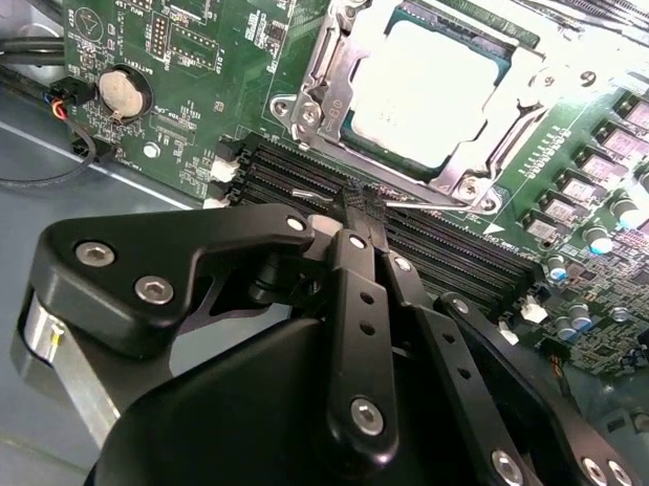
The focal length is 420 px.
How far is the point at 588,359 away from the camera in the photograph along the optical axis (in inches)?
8.31

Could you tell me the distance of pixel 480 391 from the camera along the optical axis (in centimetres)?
8.2

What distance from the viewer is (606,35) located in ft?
0.422

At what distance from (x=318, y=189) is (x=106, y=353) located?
0.128 metres

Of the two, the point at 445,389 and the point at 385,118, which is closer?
the point at 445,389

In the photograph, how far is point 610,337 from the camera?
0.656ft

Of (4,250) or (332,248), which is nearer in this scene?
(332,248)

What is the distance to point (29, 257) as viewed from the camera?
15.4 cm

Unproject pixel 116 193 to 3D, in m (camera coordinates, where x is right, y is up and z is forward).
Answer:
(-0.097, 0.023, 0.193)

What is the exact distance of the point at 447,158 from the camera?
159 millimetres

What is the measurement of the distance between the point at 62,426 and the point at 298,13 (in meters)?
0.153

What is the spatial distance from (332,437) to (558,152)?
14.1cm

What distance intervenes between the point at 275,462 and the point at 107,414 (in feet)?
0.088

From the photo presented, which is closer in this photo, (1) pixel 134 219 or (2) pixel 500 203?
(1) pixel 134 219

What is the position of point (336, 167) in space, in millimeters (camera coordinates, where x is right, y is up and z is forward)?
(5, 32, 178)

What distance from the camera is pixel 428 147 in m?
0.157

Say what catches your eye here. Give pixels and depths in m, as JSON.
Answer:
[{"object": "thin bright rod", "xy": [418, 205], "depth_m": 0.178}, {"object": "cpu cover", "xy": [317, 72], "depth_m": 0.151}]

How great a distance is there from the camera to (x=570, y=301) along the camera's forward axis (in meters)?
0.193
